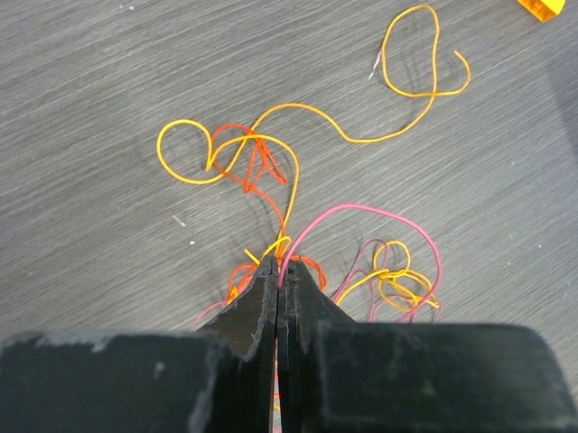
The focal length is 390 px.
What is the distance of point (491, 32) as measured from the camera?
1.041 ft

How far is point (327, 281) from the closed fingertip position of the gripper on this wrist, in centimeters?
15.7

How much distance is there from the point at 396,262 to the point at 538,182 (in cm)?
15.0

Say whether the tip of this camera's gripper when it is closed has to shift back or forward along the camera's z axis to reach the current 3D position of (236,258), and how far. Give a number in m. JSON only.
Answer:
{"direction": "forward", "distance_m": 0.134}

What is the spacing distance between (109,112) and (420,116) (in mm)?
224

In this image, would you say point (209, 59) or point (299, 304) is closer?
point (299, 304)

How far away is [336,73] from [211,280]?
7.02 inches

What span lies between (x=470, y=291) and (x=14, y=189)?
0.349 m

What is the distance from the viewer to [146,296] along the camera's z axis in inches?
10.69

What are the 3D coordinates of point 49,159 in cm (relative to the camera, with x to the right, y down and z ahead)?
(-15.6, -3.7, 25.3)

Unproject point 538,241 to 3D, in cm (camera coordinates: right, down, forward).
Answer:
(22.1, 2.2, 34.1)

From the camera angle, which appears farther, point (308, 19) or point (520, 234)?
point (520, 234)

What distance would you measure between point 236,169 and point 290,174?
0.131 feet

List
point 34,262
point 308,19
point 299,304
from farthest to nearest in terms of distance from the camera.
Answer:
1. point 308,19
2. point 34,262
3. point 299,304

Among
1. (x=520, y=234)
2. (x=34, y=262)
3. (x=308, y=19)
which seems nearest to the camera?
(x=34, y=262)

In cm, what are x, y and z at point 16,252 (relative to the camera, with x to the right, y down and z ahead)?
(-17.7, 2.3, 25.2)

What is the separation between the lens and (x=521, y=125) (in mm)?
329

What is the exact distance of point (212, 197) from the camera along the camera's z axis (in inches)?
10.91

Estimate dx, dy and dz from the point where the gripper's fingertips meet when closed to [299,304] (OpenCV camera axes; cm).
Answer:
(0.5, 0.3, -5.4)

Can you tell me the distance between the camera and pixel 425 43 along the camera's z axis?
305mm

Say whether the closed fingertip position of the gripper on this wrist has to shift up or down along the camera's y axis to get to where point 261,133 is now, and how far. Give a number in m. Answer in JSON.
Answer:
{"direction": "up", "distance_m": 0.079}

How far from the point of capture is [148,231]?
0.269 meters

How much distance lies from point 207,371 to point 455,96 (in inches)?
13.15

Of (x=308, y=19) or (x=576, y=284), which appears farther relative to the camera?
(x=576, y=284)

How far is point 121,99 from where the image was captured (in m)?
0.260

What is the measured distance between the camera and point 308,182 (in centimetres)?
29.2

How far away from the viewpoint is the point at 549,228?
0.342 meters
